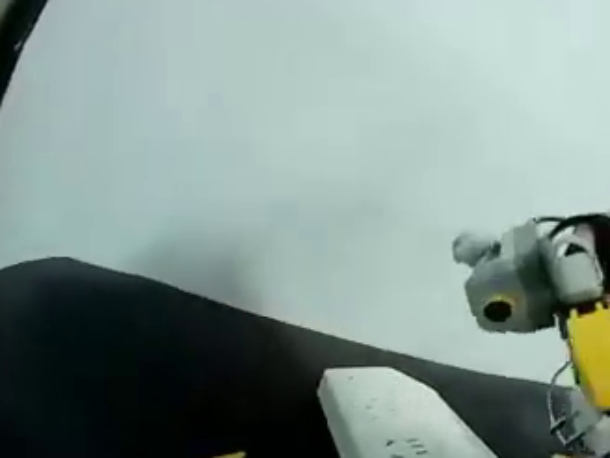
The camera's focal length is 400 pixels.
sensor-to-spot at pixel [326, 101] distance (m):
0.472
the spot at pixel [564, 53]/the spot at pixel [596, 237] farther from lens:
spot at pixel [564, 53]
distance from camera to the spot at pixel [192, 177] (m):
0.474
